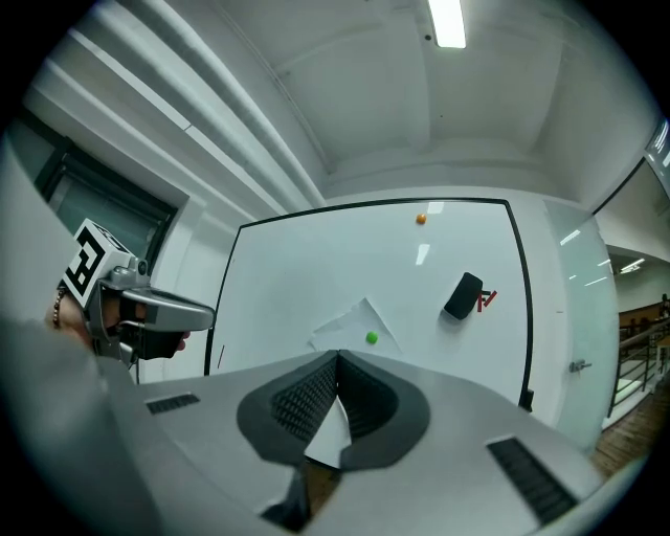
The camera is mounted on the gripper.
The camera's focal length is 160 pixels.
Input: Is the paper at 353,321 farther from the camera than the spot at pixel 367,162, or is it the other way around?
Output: the spot at pixel 367,162
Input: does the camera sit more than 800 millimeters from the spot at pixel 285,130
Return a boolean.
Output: true
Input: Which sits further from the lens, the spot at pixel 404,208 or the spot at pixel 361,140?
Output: the spot at pixel 361,140
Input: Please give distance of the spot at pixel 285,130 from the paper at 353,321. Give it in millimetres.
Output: roughly 1767 millimeters
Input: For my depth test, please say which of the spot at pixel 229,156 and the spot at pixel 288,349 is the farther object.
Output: the spot at pixel 229,156
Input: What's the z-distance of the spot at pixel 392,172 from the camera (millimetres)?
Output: roughly 1629 millimeters
